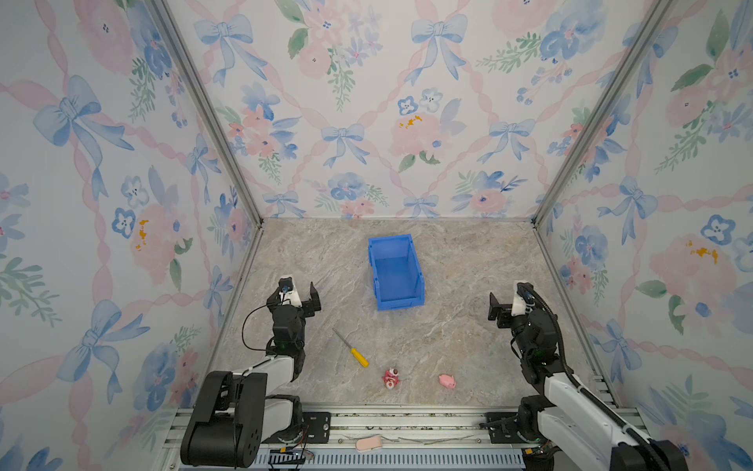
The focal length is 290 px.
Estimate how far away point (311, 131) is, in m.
0.96
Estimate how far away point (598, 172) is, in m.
0.93
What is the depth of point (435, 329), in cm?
93.1
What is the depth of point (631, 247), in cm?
79.4
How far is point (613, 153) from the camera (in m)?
0.86
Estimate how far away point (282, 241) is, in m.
1.16
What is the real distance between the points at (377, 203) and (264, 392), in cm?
85.7
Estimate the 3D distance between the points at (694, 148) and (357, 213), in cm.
98.8
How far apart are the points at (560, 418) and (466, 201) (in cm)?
80.2
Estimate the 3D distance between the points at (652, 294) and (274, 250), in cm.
116.6
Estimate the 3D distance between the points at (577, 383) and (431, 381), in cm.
37.8
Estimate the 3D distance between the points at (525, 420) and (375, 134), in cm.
90.3
